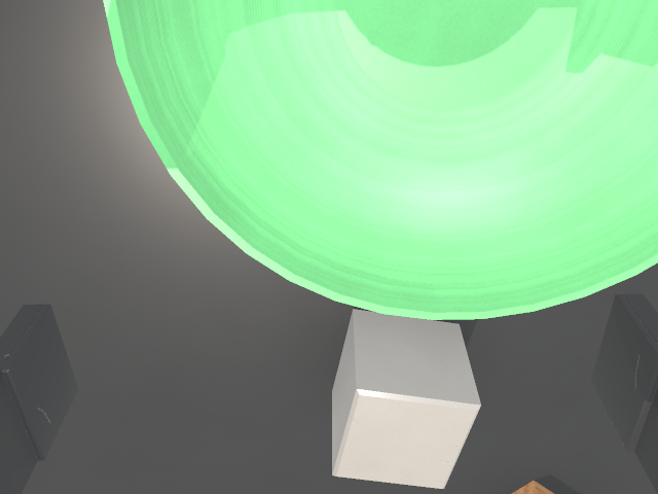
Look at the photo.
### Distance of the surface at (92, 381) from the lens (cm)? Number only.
28.1

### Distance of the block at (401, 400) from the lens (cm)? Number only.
21.8

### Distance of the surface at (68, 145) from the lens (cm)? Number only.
21.8

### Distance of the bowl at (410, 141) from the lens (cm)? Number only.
21.0

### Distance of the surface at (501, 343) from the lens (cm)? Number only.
26.7

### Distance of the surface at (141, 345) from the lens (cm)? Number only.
26.9

